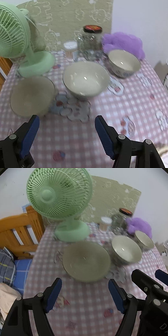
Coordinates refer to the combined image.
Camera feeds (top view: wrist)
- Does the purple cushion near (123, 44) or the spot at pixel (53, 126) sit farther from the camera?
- The purple cushion near (123, 44) is more distant.
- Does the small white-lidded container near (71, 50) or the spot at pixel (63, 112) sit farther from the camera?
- The small white-lidded container near (71, 50) is more distant.
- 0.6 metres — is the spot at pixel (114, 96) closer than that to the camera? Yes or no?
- yes
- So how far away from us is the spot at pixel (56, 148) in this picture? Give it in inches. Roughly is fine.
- The camera is 8 inches from the spot at pixel (56, 148).
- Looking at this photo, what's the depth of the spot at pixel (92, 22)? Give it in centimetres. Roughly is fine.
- Maybe 39 centimetres.
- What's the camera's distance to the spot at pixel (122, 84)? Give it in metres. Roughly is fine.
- Close to 0.34 metres.
